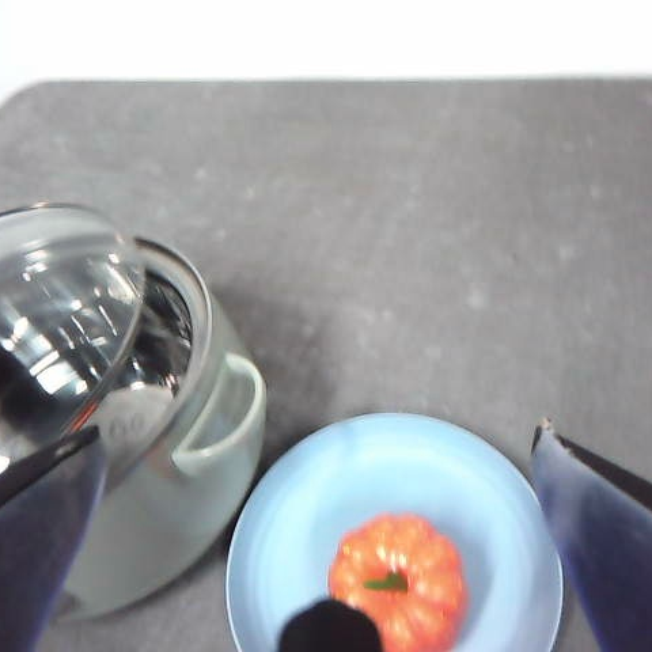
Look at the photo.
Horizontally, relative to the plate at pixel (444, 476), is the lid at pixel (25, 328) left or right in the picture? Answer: Left
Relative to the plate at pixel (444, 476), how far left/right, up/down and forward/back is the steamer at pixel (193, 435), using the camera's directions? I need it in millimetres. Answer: Left 155 millimeters, up 41 millimeters and back 75 millimeters
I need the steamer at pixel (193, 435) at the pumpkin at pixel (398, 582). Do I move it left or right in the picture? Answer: Right
